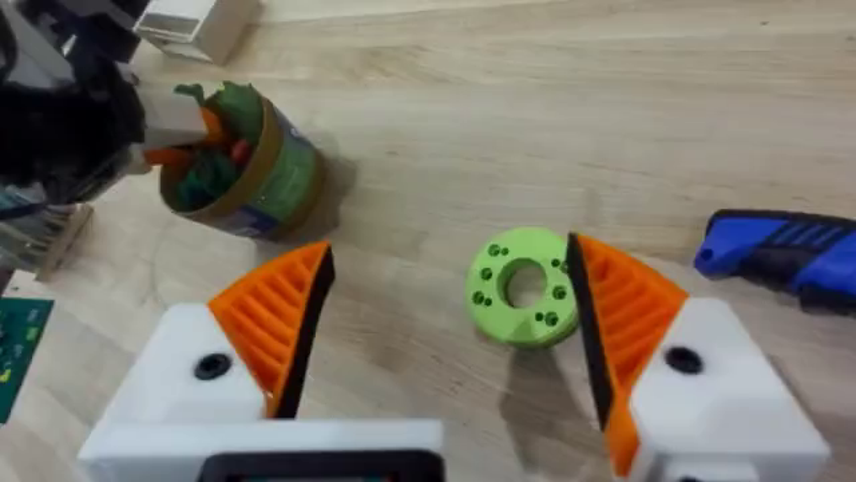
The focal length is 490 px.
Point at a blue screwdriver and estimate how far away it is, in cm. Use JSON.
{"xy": [784, 248], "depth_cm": 27.0}
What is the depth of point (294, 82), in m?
0.618
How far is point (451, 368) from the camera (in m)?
0.376
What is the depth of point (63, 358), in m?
0.615
